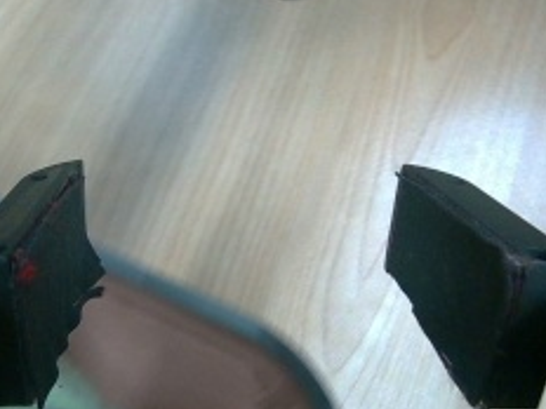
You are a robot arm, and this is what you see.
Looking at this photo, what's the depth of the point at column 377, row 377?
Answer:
Relative to the camera, the point at column 377, row 377 sits at a depth of 20.6 cm.
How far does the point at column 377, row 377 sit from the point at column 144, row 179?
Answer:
The point at column 144, row 179 and the point at column 377, row 377 are 12.3 cm apart.
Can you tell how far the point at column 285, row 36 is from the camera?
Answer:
The point at column 285, row 36 lies at roughly 24.3 cm from the camera.
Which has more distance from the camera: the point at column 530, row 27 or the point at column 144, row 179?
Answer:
Seen from the camera, of the point at column 144, row 179 and the point at column 530, row 27 the further one is the point at column 530, row 27.
